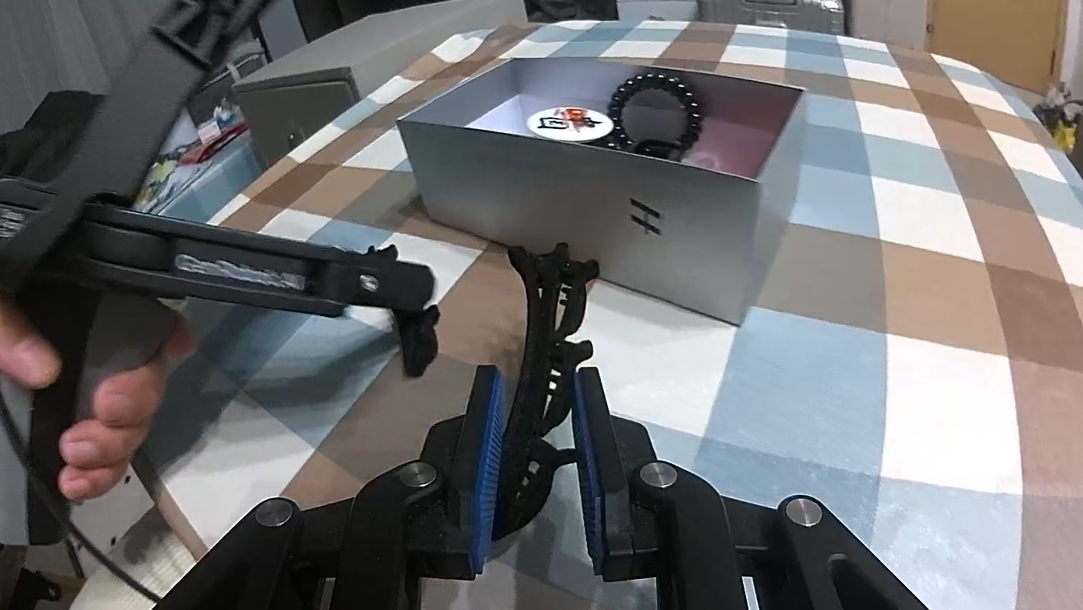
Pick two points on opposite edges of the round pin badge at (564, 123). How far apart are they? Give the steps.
Physical size ≈ 4.1 cm
Endpoints: (528, 121), (612, 127)
Apparent size = √((612 − 528)² + (127 − 121)²) = 84 px
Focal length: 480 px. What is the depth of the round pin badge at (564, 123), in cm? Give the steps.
Distance = focal length × physical size ÷ apparent size = 480 × 4.1 ÷ 84 = 23.4 cm
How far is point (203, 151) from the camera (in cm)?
84.2
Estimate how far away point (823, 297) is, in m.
0.17
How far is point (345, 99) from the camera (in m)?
0.52
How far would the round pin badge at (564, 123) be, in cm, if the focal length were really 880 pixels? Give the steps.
Distance = focal length × physical size ÷ apparent size = 880 × 4.1 ÷ 84 = 43.0 cm
